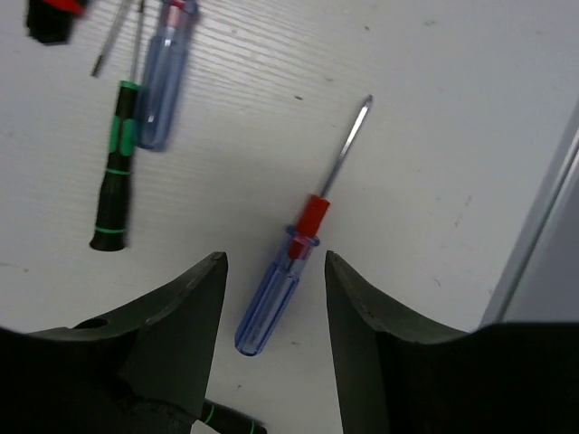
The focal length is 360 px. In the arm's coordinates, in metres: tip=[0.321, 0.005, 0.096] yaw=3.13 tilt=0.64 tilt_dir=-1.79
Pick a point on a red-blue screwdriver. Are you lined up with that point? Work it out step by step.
Red-blue screwdriver: pixel (276, 293)
Spot straight below the gripper: (260, 213)
Gap right in the image: about 0.010 m
Gap up in the image: about -0.053 m
Image right, in the arm's axes = (cos(yaw), sin(yaw)) = (cos(3.13), sin(3.13)) = (-1.000, 0.012)
Image up, in the arm's axes = (-sin(yaw), cos(yaw)) = (-0.012, -1.000)
Move = gap right * image right + gap up * image up = 0.010 * (-1.000, 0.012) + (-0.053) * (-0.012, -1.000) = (-0.009, 0.053) m
New position = tip + move = (0.321, 0.005) + (-0.009, 0.053) = (0.312, 0.058) m
Length of the move = sqrt((-0.009)^2 + 0.053^2) = 0.054 m
Lined up (within 0.02 m)? 0.054 >= 0.02, so no
